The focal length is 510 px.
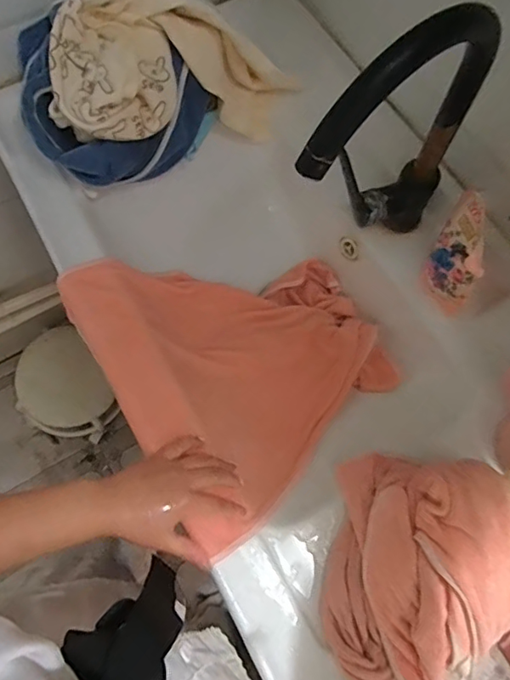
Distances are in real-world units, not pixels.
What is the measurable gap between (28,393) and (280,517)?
33.04 inches

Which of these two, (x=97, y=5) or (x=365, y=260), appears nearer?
(x=97, y=5)

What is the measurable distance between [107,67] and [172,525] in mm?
447

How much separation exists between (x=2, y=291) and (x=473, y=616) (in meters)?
0.95

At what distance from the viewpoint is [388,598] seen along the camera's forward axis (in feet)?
1.53

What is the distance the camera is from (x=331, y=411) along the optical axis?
62.6 centimetres

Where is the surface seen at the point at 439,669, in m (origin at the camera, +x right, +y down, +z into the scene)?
(0.148, 0.266, 0.448)

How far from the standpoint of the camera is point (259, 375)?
0.62 metres

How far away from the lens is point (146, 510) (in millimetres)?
456

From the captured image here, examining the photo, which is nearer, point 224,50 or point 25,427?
point 224,50

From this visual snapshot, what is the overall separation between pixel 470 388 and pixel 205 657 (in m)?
0.37

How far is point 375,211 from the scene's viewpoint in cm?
57.9

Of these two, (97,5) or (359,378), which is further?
(359,378)

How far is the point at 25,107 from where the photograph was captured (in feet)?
1.78

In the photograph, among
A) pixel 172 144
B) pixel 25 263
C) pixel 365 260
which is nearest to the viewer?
pixel 172 144

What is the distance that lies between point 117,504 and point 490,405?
388 millimetres

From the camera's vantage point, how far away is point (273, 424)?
0.61 meters

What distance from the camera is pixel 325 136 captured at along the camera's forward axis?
342 millimetres

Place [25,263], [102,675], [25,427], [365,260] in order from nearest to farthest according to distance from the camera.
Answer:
[102,675] → [365,260] → [25,263] → [25,427]

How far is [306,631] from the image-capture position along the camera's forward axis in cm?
48.9

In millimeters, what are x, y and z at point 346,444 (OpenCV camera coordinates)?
(104, 119, 604)

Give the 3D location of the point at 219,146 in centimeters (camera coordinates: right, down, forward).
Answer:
(-4.7, -25.7, 65.3)

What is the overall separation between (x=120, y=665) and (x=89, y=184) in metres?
0.48
